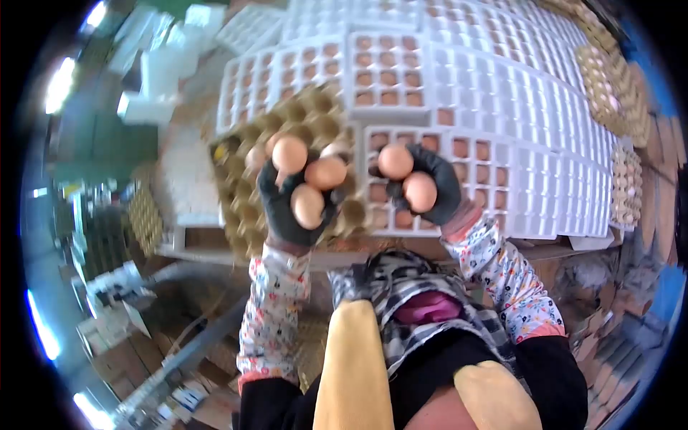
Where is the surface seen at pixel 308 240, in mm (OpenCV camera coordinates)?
(-66, 27, 275)

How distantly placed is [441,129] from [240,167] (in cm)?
43.1

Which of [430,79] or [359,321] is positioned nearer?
[359,321]

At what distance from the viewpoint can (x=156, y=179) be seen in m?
0.597

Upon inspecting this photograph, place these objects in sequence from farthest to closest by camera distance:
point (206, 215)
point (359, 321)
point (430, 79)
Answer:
point (206, 215), point (430, 79), point (359, 321)

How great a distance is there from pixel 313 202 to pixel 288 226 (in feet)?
0.153

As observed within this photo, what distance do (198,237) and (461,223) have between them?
101.4cm

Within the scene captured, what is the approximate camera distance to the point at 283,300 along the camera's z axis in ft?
0.892

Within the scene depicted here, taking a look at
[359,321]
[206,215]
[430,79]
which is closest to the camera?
[359,321]

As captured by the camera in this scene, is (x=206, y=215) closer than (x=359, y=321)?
No

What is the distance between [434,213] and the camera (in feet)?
0.906

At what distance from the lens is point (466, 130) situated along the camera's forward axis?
0.438 meters

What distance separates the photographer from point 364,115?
456 millimetres

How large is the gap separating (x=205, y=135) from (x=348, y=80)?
493 mm

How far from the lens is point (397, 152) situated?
0.246 meters

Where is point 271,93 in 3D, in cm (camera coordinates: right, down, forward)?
(-22.0, -31.1, 45.2)

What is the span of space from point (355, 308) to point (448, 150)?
383 millimetres

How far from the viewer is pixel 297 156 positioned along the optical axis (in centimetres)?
22.8

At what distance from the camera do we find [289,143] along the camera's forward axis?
215 mm

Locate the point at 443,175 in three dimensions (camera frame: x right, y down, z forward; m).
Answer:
(0.100, -0.052, 0.250)

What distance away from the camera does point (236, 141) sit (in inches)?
14.23

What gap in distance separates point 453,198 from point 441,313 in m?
0.145
